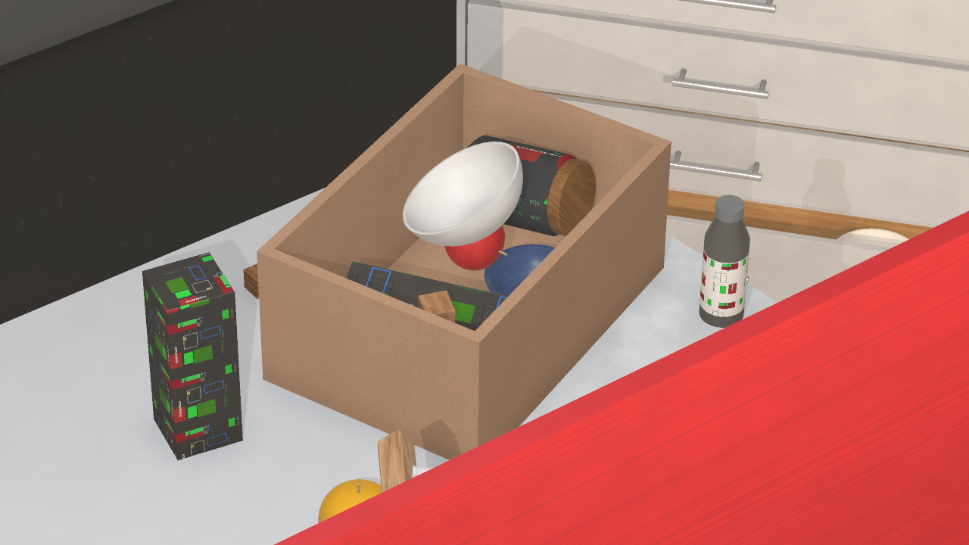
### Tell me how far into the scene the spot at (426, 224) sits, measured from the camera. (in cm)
Somewhere near 320 centimetres.

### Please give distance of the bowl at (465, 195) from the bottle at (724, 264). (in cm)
Estimated: 28 centimetres.

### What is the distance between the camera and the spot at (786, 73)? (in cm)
419 centimetres from the camera.

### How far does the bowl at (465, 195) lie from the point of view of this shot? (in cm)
322 centimetres, roughly.

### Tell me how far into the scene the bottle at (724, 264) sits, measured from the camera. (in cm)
About 317 centimetres.

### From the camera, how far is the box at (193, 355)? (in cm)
About 299 centimetres.

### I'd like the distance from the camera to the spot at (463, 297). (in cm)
310 centimetres, roughly.

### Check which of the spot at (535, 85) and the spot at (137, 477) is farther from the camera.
Probably the spot at (535, 85).

